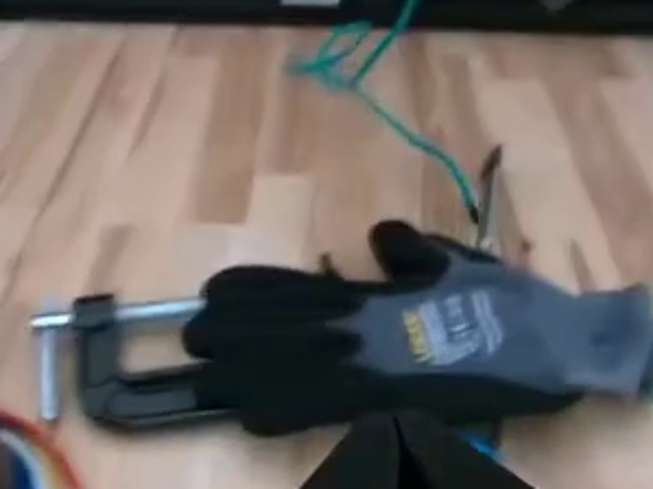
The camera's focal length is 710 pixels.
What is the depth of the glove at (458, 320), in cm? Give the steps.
Actual size ≈ 23.1 cm
Opposite edges: (183, 336), (652, 309)
Size in the image = √((652 − 183)² + (336 − 309)²) = 470 px
Depth = focal length × actual size ÷ size in the image = 710 × 23.1 ÷ 470 = 34.9 cm
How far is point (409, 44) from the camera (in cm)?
60.4
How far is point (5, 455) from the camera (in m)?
0.285
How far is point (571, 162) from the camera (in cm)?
48.7
